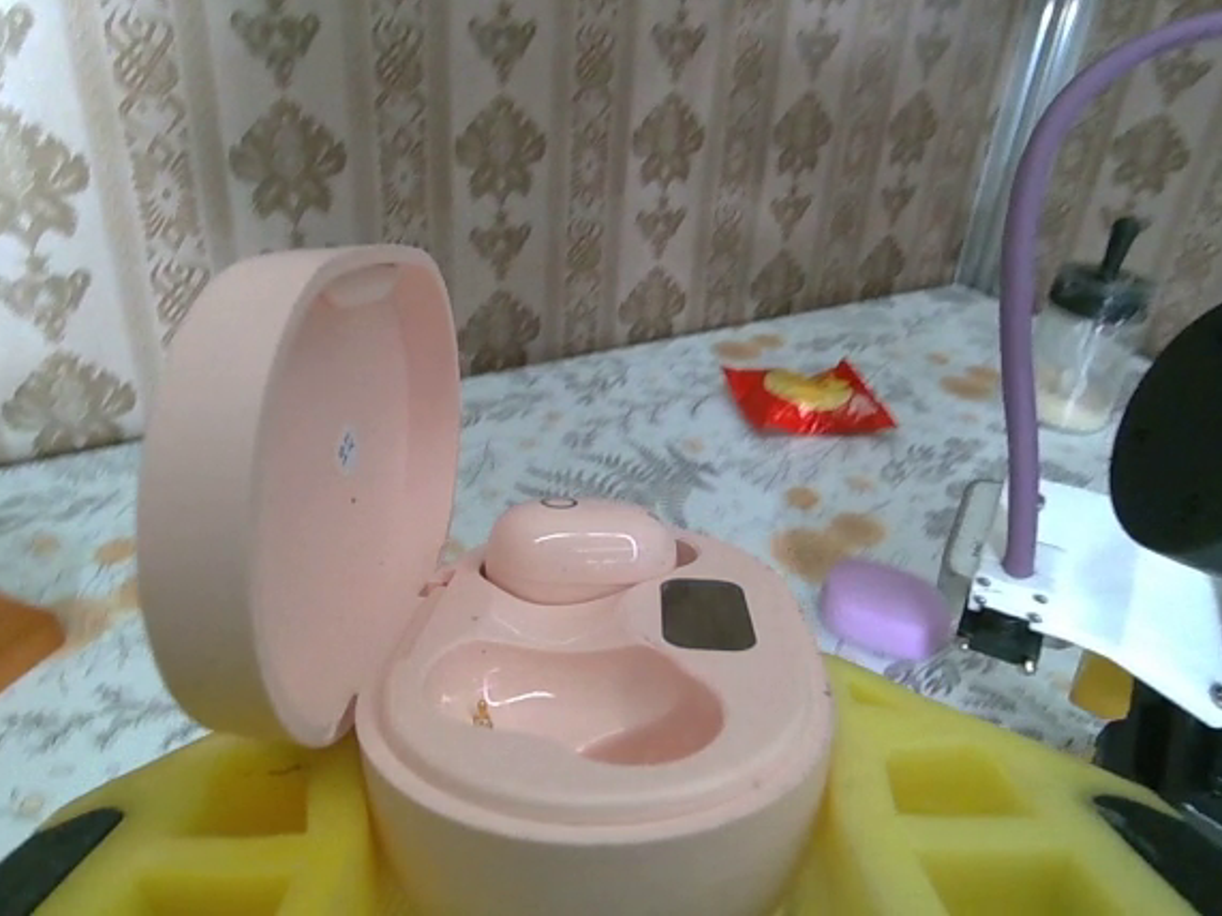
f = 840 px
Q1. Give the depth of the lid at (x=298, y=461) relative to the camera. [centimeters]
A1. 6.8 centimeters

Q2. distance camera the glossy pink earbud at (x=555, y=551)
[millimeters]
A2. 84 millimeters

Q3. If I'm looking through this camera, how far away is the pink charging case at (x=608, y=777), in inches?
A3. 2.2 inches

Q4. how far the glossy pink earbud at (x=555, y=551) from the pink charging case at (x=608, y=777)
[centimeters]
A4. 3.1 centimeters

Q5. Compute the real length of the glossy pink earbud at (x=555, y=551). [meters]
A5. 0.020 meters

